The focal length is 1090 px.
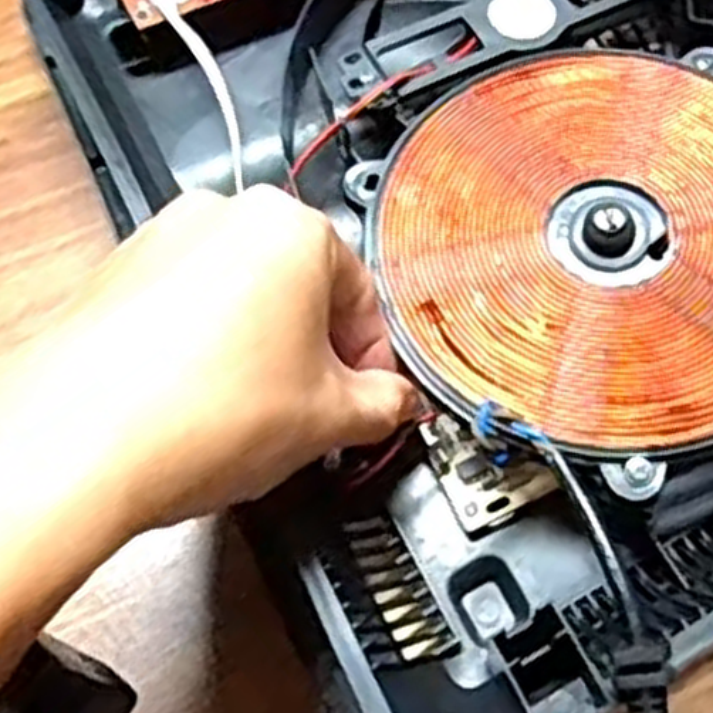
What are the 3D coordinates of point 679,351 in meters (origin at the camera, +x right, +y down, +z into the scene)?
(0.100, -0.001, 0.332)

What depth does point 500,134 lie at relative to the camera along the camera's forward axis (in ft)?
1.229

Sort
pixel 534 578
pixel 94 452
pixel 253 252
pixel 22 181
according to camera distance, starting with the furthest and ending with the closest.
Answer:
pixel 22 181, pixel 534 578, pixel 253 252, pixel 94 452

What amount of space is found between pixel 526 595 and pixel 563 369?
0.232 feet

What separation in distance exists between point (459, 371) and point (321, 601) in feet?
0.262

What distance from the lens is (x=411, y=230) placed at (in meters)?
0.362

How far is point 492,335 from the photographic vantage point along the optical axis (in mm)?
343

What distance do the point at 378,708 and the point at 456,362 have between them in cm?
10.2

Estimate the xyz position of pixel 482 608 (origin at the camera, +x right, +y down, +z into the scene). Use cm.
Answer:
(4.0, 7.8, 35.0)

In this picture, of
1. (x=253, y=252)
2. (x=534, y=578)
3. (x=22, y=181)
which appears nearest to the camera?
(x=253, y=252)

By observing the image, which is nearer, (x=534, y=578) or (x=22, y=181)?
(x=534, y=578)

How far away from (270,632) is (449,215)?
143 millimetres

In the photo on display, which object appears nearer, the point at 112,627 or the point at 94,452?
the point at 94,452

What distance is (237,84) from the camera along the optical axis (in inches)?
16.63

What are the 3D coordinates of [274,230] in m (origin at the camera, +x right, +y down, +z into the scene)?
(-0.020, -0.033, 0.285)

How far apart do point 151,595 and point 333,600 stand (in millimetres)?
85

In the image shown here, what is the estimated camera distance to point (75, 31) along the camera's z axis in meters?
0.436

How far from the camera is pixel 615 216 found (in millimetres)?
346

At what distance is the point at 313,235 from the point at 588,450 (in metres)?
0.104

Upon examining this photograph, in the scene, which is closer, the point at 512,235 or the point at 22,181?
the point at 512,235

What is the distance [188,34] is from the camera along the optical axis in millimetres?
402

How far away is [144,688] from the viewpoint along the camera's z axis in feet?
1.183

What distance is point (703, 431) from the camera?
1.043ft
